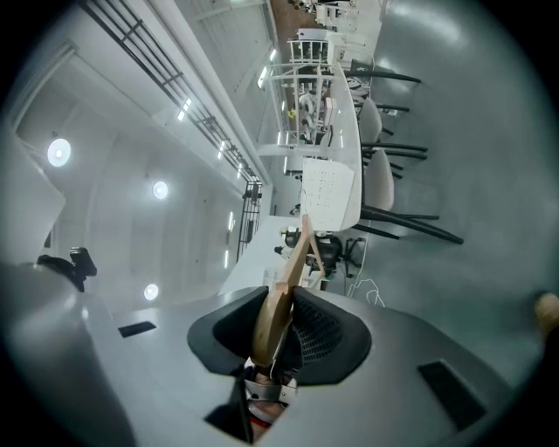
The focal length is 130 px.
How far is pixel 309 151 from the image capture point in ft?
11.006

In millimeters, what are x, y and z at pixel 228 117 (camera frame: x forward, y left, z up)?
(2370, 1159, 2360)

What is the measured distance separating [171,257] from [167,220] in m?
1.556

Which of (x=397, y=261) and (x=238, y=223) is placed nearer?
(x=397, y=261)

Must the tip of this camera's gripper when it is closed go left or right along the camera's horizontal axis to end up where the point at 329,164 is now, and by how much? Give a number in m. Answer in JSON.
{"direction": "right", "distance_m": 0.210}

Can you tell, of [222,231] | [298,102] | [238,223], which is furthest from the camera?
[238,223]

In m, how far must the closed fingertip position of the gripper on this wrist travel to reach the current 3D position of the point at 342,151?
0.801

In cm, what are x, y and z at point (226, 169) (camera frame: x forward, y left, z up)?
(707.4, 312.7, 310.9)

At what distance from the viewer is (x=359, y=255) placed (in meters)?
1.781

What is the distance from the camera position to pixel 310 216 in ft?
2.008

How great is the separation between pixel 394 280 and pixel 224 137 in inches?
197.79

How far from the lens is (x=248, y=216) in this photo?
6.457 meters

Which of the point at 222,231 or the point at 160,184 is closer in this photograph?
the point at 160,184

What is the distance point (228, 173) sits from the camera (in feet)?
23.914

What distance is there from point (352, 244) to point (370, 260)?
482mm

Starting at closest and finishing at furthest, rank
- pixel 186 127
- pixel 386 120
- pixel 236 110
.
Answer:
pixel 386 120, pixel 236 110, pixel 186 127

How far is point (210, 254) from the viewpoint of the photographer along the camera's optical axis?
6.759 m

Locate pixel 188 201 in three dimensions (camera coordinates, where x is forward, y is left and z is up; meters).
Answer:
(5.218, 4.154, 0.992)

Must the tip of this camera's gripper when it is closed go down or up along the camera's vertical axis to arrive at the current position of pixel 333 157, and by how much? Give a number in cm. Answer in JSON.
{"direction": "up", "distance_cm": 55.3}

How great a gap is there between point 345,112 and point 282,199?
629.2 centimetres

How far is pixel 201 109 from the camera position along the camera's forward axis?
7.496 ft

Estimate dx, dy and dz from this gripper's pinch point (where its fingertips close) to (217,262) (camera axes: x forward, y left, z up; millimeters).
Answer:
(7200, 3788, -2293)

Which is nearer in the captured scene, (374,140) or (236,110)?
(374,140)

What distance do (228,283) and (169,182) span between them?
4.511 metres

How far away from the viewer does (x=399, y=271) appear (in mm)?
928

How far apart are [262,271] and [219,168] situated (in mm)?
5745

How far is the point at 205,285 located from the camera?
21.205 feet
